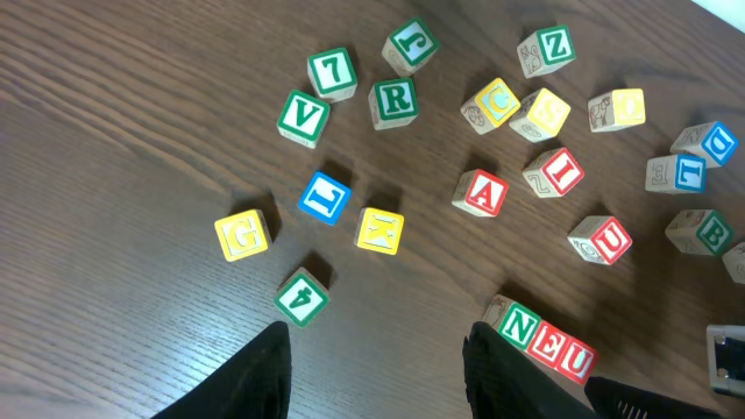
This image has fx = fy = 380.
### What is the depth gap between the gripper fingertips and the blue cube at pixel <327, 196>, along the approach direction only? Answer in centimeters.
About 18.0 centimeters, forward only.

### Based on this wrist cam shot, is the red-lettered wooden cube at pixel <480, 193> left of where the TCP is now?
nope

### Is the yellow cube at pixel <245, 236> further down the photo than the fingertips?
Nope.

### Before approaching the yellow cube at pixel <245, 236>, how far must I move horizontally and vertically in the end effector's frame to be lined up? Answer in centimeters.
Aligning the claw with the yellow cube at pixel <245, 236> in gripper coordinates takes 9.0 centimeters to the left and 6.1 centimeters down.

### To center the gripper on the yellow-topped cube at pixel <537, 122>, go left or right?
Going by the photo, right.

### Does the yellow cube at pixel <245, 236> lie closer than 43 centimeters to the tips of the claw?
yep

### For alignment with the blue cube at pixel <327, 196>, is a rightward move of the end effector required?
nope

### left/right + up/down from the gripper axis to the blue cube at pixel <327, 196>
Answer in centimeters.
In the end effector's frame, pointing the fingers straight at the blue cube at pixel <327, 196> calls for a shift of 3.4 centimeters to the left and 3.9 centimeters down.

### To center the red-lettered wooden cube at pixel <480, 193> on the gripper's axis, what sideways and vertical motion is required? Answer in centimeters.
Move 8.2 centimeters to the right and 4.5 centimeters down.

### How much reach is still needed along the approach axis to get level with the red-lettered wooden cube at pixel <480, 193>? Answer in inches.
7.8 inches along the approach axis.

